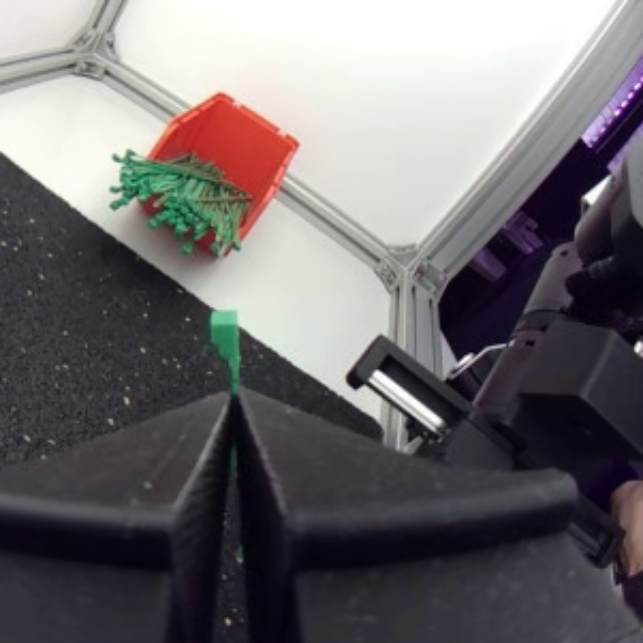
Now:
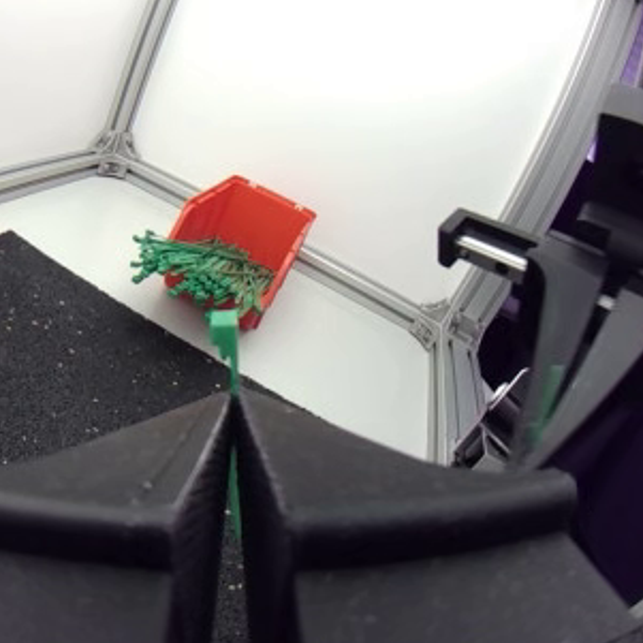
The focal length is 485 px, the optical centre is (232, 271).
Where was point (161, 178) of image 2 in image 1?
[139, 83]
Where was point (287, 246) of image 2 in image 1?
[268, 177]
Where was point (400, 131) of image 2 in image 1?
[396, 71]
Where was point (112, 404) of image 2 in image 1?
[82, 338]
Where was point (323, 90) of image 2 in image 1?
[323, 17]
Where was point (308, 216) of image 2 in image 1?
[291, 145]
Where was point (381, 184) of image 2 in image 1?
[368, 121]
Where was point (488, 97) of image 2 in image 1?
[492, 55]
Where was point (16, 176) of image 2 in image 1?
out of view
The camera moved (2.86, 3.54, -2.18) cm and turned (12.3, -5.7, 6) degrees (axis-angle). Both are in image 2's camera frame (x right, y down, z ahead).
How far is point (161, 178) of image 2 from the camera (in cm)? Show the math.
Same point in image 1: (139, 83)
Lens distortion: too large to triangulate
Depth ≈ 88.8 cm
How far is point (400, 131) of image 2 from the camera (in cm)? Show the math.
Same point in image 1: (396, 71)
Lens distortion: too large to triangulate
Depth ≈ 74.2 cm
